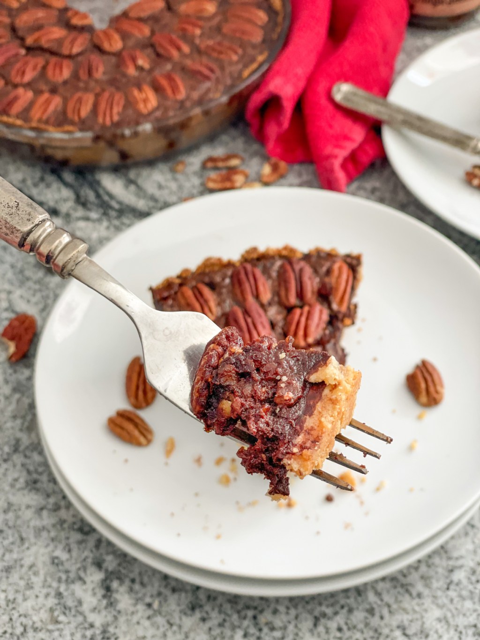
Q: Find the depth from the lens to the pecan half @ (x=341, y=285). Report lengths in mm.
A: 442
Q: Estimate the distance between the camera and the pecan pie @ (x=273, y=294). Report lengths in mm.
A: 441
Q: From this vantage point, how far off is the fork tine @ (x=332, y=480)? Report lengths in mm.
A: 387
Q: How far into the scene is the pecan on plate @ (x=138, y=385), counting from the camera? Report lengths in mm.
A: 441
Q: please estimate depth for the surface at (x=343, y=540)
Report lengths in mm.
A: 406
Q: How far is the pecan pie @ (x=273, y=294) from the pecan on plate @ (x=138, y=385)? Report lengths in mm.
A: 71
